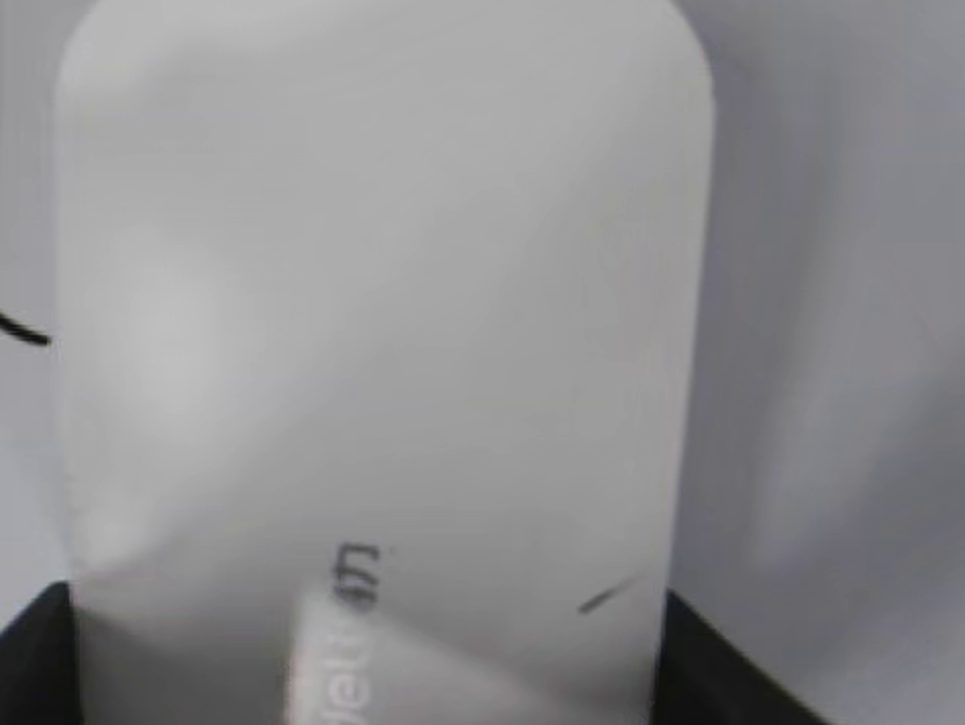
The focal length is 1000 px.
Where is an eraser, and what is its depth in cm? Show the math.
Location: (376, 350)
Edge pixels: (66, 471), (678, 471)
Size in the image = 678 - 66 = 612 px
Real size ≈ 5.9 cm
Distance = focal length × real size / size in the image = 1000 × 5.9 / 612 = 9.6 cm
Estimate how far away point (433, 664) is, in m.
0.098
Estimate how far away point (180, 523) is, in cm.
9.8
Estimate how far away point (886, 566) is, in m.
0.128
